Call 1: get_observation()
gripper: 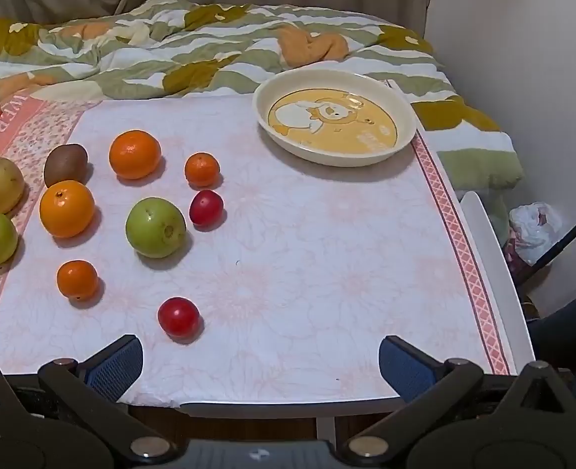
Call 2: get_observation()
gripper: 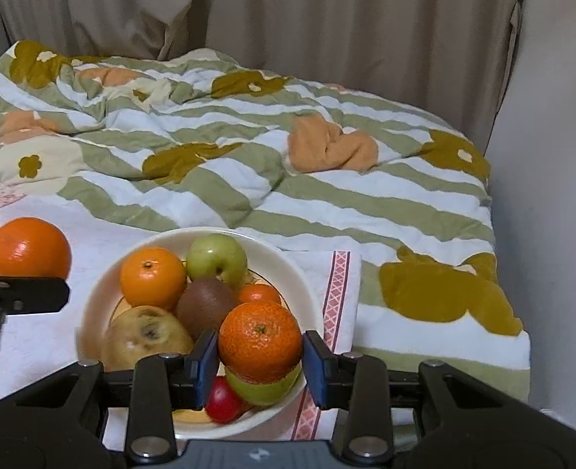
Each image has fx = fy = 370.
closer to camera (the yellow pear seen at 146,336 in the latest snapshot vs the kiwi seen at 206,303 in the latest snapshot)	the yellow pear
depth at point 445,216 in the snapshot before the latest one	36.9 centimeters
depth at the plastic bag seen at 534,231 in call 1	73.4 centimeters
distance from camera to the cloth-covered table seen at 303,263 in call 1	33.1 centimeters
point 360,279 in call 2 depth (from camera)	36.9 centimeters
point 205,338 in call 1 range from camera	28.1 centimeters
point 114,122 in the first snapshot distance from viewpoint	45.3 centimeters
